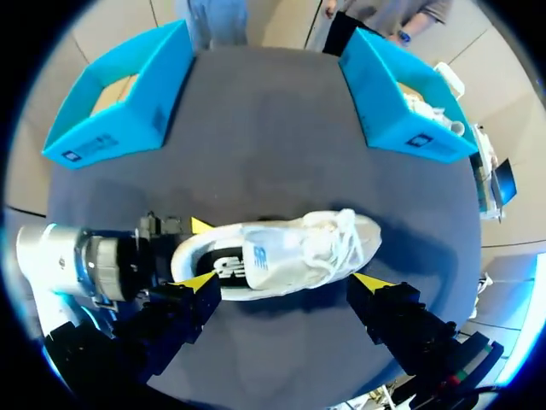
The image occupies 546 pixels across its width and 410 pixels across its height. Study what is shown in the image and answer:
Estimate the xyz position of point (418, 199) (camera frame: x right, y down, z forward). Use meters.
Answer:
(0.316, -0.025, 0.340)

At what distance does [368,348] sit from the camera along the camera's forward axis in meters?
0.27

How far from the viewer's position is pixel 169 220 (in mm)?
200

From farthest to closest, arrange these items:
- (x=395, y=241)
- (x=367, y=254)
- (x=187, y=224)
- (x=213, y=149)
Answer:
(x=395, y=241)
(x=213, y=149)
(x=187, y=224)
(x=367, y=254)

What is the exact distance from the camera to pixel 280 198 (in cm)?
28.6

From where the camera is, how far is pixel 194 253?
0.579 ft

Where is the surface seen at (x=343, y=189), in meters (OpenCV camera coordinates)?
(0.104, -0.037, 0.308)

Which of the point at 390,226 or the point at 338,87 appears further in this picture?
the point at 338,87

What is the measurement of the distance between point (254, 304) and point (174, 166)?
26.8 cm

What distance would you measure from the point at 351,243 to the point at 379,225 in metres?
0.14

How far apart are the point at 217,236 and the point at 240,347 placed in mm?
214

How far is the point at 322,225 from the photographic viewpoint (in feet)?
0.67

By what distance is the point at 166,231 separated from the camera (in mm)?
197

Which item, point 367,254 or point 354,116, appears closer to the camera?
point 367,254

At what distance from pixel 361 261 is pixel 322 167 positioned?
0.568 ft

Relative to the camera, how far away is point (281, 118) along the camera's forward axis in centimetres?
31.0

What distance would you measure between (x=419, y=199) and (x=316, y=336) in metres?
0.37

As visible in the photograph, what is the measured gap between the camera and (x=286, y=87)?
32.4 cm

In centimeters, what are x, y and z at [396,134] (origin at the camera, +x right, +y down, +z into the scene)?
(21.2, -14.4, 27.3)

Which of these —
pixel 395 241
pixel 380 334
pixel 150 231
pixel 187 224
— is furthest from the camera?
pixel 395 241

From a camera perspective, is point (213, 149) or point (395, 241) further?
point (395, 241)

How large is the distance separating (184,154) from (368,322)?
1.102 ft

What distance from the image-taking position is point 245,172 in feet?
0.93
